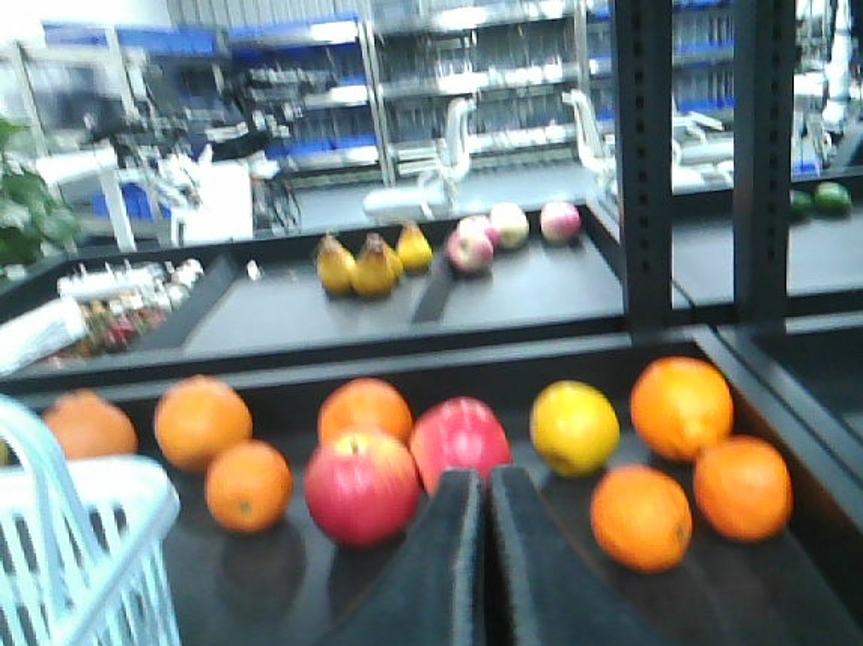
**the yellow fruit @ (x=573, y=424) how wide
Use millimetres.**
80 millimetres

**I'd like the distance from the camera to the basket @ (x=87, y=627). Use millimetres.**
The depth is 366 millimetres.

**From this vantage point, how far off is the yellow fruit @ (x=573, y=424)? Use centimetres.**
67.7 centimetres.

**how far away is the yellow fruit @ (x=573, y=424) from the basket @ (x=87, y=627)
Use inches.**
Somewhere around 16.5 inches.

